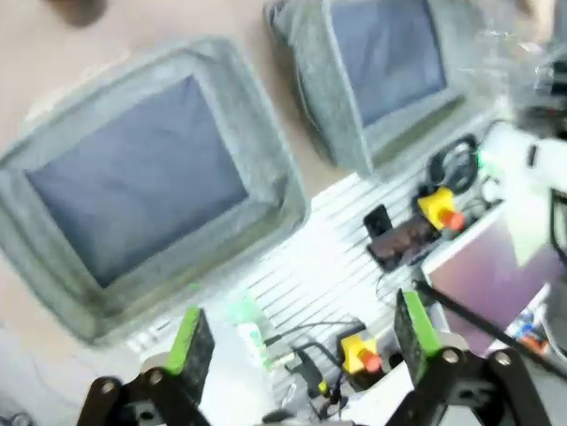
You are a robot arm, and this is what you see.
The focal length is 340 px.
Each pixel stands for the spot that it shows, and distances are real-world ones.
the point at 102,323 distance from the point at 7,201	6.5 in
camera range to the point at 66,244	12.4 in
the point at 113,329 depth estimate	12.0 in
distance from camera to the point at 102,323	12.6 in
